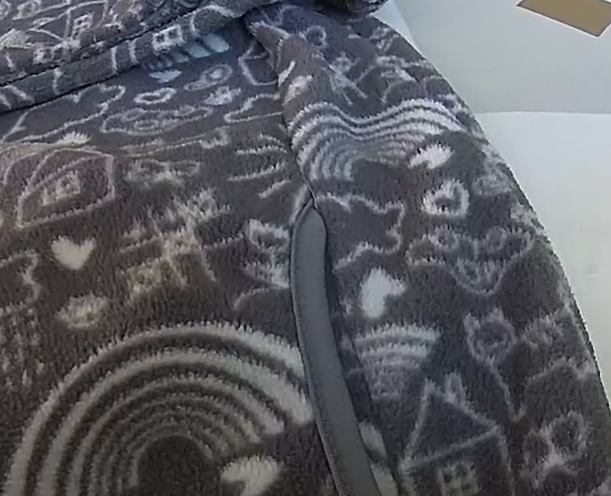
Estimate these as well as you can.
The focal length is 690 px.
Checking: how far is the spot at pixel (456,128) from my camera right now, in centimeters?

21.4 cm

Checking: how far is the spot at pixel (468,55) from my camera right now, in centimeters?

27.3 cm

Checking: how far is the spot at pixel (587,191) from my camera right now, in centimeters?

21.4 cm

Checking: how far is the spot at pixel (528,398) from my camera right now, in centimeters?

15.9 cm

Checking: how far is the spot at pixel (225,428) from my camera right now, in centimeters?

15.0 cm

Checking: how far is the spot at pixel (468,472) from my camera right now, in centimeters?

15.0 cm

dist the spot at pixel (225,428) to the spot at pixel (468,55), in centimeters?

19.1 cm

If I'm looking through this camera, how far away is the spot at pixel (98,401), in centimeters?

15.0 cm

